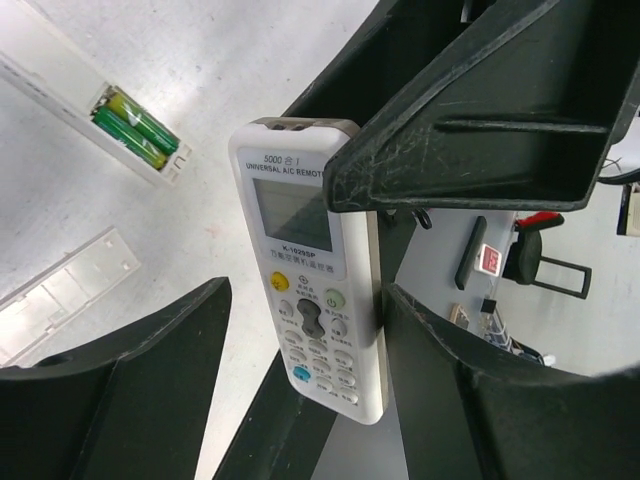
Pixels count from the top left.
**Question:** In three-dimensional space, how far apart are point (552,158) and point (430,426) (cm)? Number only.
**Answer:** 9

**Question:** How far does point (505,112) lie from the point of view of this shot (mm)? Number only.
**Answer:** 109

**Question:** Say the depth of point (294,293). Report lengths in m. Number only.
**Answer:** 0.14

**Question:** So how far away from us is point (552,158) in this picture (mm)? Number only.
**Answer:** 119

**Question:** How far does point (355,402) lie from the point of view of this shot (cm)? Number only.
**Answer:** 16

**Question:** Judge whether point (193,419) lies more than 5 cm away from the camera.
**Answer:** Yes

